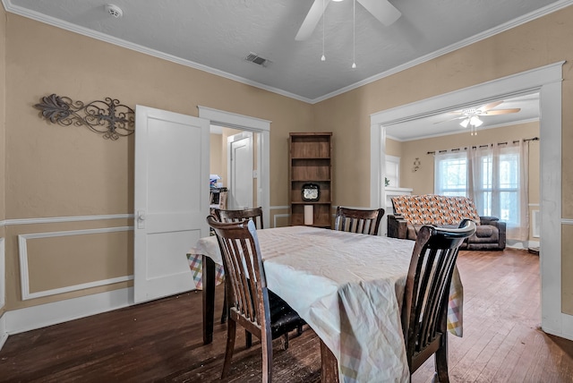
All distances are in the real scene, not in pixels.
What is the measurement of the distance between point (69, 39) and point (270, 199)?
8.70 feet

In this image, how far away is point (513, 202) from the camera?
5.47 meters

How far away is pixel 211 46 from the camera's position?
2.73m

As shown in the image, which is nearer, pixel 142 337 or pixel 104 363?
pixel 104 363

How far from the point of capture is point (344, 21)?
229 centimetres

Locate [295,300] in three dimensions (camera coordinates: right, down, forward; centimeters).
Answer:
(4, 45, 111)

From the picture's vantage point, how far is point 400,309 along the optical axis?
1.04m

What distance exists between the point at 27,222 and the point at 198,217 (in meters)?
1.41

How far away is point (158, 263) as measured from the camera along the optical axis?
2748 millimetres

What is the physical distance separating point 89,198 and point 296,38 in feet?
7.55

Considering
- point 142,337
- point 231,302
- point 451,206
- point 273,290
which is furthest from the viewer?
point 451,206

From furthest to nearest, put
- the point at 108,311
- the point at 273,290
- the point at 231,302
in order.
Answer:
the point at 108,311 → the point at 231,302 → the point at 273,290

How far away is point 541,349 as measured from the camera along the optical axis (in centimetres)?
188

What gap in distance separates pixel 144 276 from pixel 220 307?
2.64 ft

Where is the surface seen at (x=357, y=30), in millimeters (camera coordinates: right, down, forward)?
(639, -1443, 2428)

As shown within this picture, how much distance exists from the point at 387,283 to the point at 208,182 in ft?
8.38

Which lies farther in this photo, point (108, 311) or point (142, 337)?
point (108, 311)

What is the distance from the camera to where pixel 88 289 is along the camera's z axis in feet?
8.06

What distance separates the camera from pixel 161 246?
277cm

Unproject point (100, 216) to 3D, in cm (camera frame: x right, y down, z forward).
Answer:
(-175, 23, 254)

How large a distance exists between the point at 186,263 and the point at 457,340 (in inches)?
100

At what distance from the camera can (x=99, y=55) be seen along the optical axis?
8.32 feet
